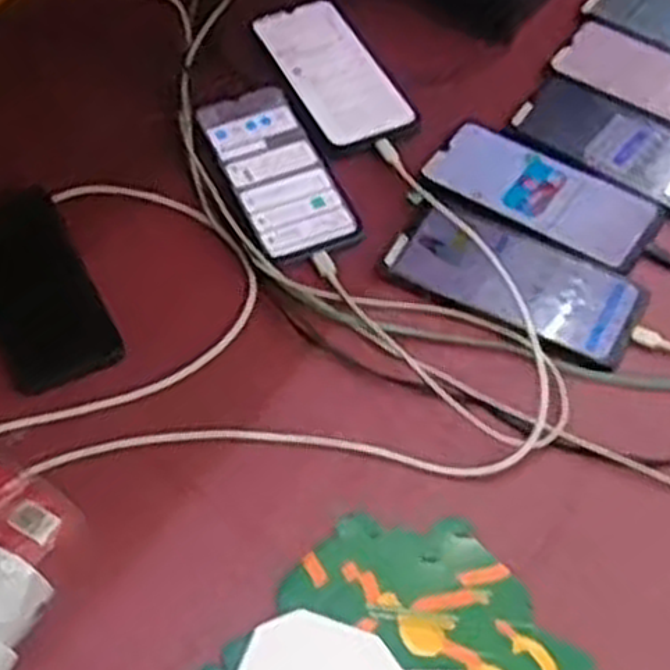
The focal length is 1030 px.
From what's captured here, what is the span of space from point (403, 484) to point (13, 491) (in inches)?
9.46

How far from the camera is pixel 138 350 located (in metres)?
0.691

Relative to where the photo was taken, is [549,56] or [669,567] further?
[549,56]

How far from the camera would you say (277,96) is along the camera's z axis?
2.755ft

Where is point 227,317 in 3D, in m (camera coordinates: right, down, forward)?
(-0.075, -0.012, 0.711)

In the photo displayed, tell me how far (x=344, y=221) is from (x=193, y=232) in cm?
10.9

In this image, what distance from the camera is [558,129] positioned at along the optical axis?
83.5 cm

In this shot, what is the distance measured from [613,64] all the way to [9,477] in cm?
61.2

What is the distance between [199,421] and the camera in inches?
26.33

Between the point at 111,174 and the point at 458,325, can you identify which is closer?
the point at 458,325

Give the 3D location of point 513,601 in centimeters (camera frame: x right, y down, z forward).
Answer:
(10.3, 15.6, 60.9)

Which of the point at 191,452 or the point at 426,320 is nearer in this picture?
the point at 191,452

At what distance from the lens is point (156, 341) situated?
69.6cm

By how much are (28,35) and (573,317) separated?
456mm

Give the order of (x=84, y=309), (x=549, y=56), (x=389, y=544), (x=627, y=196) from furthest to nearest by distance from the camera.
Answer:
(x=549, y=56)
(x=627, y=196)
(x=84, y=309)
(x=389, y=544)

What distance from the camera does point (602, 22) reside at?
3.016 ft

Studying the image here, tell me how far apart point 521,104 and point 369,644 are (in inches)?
18.14

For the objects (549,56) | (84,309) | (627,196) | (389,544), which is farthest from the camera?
(549,56)

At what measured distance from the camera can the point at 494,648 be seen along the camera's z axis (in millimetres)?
589

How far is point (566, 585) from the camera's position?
2.029 ft

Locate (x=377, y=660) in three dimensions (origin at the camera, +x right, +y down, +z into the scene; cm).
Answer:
(2.4, 18.2, 57.1)

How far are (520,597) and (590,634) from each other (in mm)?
43

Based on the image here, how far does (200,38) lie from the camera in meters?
0.851
